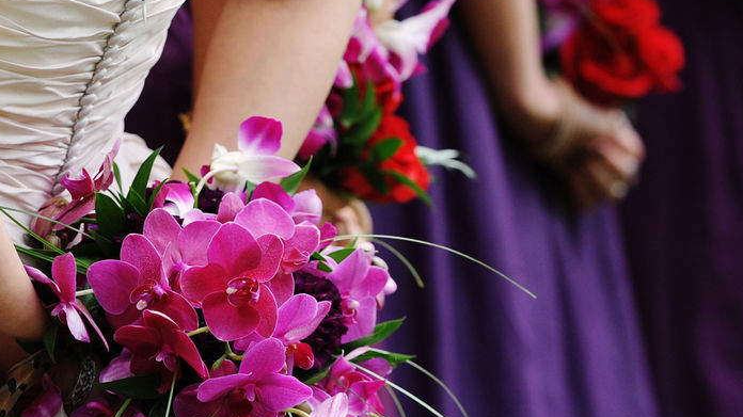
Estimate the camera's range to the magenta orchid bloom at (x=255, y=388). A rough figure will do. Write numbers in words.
One hundred fifty-five centimetres

